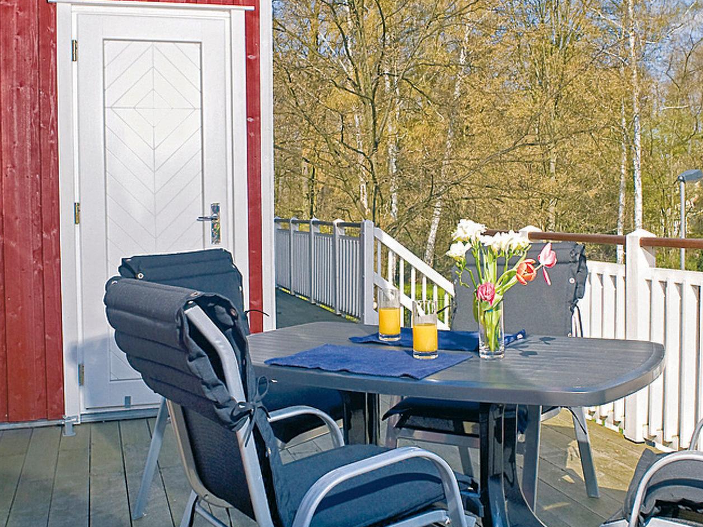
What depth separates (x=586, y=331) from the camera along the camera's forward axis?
458 centimetres

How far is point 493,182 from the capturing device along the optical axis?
448 inches

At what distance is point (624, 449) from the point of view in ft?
13.3

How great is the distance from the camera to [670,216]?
1653 centimetres

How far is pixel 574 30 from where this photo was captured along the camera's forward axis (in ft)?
45.7

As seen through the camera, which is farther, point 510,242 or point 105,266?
point 105,266

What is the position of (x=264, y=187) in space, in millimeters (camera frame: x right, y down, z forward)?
(-487, -425, 4932)

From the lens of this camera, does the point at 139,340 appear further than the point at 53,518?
No

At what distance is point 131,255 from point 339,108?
640cm

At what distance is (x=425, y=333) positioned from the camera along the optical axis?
8.41 ft

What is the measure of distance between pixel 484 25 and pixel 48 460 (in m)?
8.99

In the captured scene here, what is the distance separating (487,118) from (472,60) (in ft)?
2.57

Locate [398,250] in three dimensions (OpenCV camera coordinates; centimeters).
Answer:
(39, -11, 736)

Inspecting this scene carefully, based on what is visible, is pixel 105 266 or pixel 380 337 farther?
pixel 105 266

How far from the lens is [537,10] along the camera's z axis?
535 inches

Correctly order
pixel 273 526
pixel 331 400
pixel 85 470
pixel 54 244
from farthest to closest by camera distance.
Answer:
pixel 54 244 → pixel 85 470 → pixel 331 400 → pixel 273 526

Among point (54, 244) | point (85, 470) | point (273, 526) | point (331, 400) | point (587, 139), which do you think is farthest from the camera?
point (587, 139)

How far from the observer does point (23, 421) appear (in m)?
4.69

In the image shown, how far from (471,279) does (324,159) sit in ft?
27.9

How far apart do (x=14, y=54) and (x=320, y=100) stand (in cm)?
652

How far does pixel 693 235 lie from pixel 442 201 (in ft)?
24.6

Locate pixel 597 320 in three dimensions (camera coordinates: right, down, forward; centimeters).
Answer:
(126, 29, 450)

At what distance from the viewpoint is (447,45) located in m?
11.5
